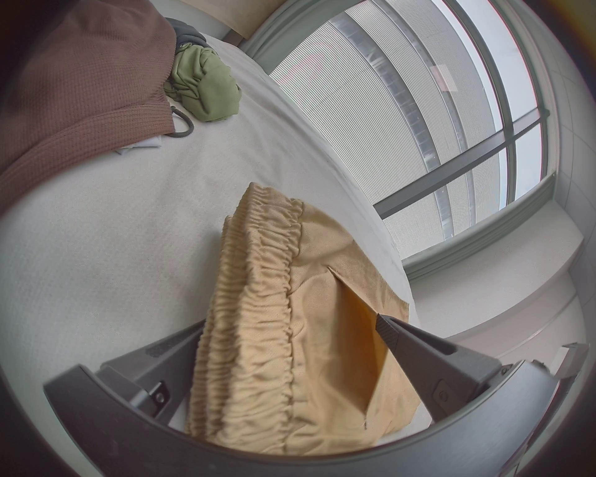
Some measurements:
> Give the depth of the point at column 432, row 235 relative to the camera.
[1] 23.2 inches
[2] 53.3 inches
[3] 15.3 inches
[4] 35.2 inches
[2]
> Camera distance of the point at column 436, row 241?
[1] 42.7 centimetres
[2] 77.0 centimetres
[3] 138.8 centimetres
[3]
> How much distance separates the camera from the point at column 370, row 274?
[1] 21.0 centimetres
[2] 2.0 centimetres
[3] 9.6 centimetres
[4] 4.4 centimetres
[1]
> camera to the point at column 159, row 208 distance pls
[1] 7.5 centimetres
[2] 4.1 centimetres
[1]
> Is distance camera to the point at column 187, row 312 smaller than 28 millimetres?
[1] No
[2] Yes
[1]
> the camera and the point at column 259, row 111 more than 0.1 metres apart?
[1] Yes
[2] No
[1]
